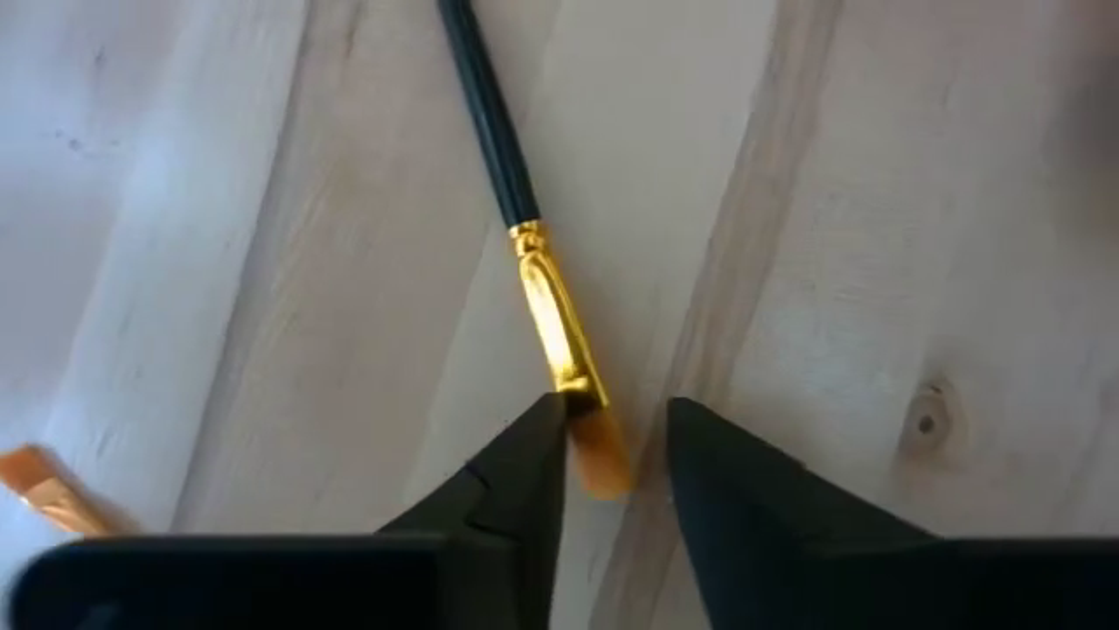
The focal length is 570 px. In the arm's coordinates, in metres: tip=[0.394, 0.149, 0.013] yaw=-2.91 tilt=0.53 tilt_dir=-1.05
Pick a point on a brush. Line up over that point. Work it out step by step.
Brush: at (597, 429)
Going straight down, the gripper lands at: (616, 419)
Offset right in the picture ≈ -0.004 m
Offset up in the picture ≈ -0.002 m
Picture right, in the arm's axes = (cos(yaw), sin(yaw)) = (cos(-2.91), sin(-2.91)) = (-0.973, -0.230)
Picture up, in the arm's axes = (-sin(yaw), cos(yaw)) = (0.230, -0.973)
Move = offset right * picture right + offset up * picture up = -0.004 * (-0.973, -0.230) + (-0.002) * (0.230, -0.973) = (0.003, 0.003) m
Target = tip + move = (0.394, 0.149) + (0.003, 0.003) = (0.397, 0.152) m
Length of the move = sqrt(0.003^2 + 0.003^2) = 0.004 m
Lined up before moving (within 0.02 m)? 0.004 < 0.02, so yes
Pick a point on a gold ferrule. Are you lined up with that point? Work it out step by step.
Gold ferrule: at (577, 378)
Going straight down, the gripper lands at: (616, 419)
Offset right in the picture ≈ -0.007 m
Offset up in the picture ≈ 0.007 m
Picture right, in the arm's axes = (cos(yaw), sin(yaw)) = (cos(-2.91), sin(-2.91)) = (-0.973, -0.230)
Picture up, in the arm's axes = (-sin(yaw), cos(yaw)) = (0.230, -0.973)
Move = offset right * picture right + offset up * picture up = -0.007 * (-0.973, -0.230) + 0.007 * (0.230, -0.973) = (0.008, -0.005) m
Target = tip + move = (0.394, 0.149) + (0.008, -0.005) = (0.402, 0.144) m
Length of the move = sqrt(0.008^2 + (-0.005)^2) = 0.009 m
Lined up (within 0.02 m)? 0.009 < 0.02, so yes
